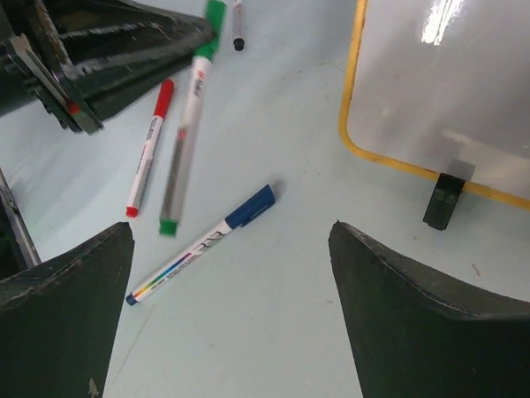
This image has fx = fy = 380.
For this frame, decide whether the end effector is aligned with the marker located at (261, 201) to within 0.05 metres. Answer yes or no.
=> No.
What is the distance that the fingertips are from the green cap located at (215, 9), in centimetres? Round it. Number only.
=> 14
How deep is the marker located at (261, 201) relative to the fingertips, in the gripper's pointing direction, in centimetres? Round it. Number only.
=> 9
